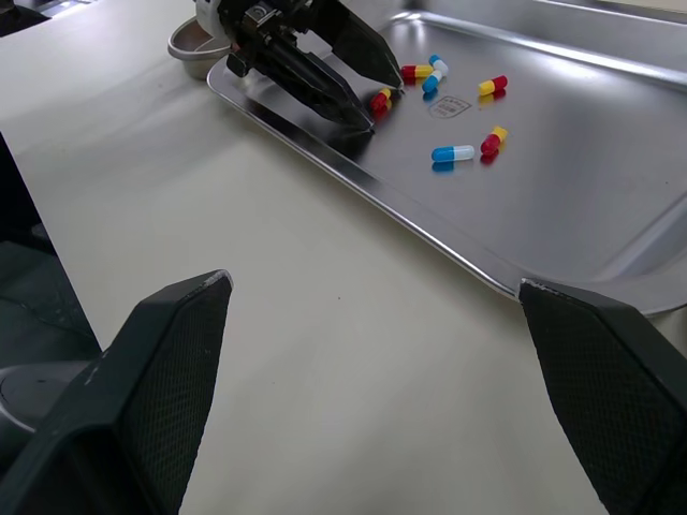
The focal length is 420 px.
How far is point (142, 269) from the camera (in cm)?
21.3
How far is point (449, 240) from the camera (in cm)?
16.2
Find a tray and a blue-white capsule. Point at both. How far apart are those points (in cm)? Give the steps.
Tray: at (578, 206), depth ≈ 18.8 cm
Blue-white capsule: at (444, 155), depth ≈ 21.6 cm
Gap across the image ≈ 6.2 cm
Depth gap = 21.6 - 18.8 = 2.8 cm
Distance = √(gap across the image² + depth gap²) = √(6.2² + 2.8²) = 6.8 cm
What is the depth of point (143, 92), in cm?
36.1
